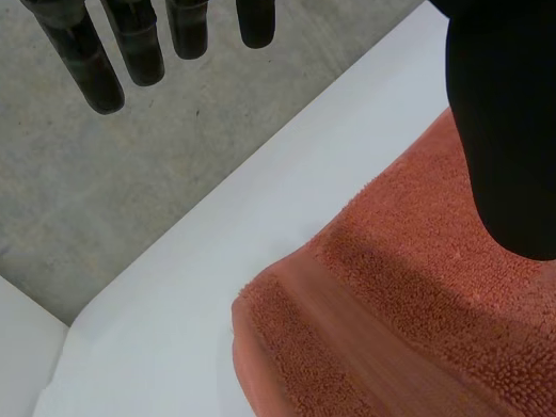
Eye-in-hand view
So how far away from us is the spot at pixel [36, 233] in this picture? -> 58.0 cm
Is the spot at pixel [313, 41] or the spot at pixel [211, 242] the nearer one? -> the spot at pixel [211, 242]
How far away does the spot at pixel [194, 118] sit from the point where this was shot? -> 60.3 cm
